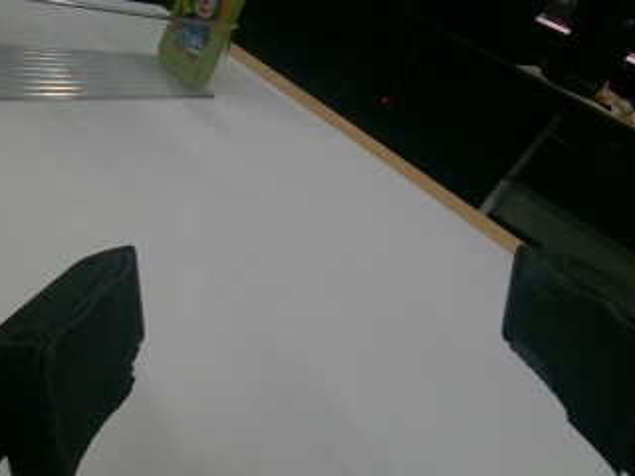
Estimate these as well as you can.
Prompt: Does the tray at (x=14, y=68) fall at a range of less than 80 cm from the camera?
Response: Yes.

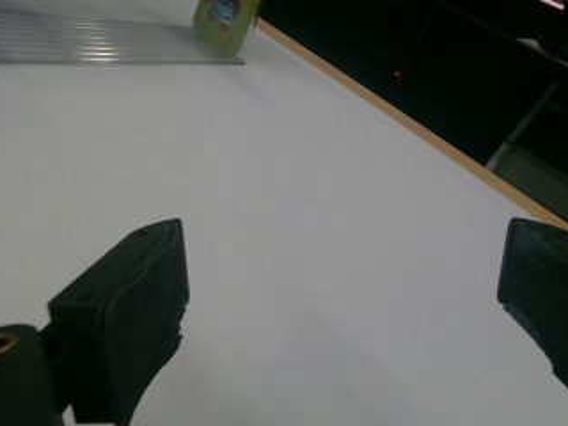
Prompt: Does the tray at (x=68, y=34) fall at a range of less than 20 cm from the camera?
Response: No.

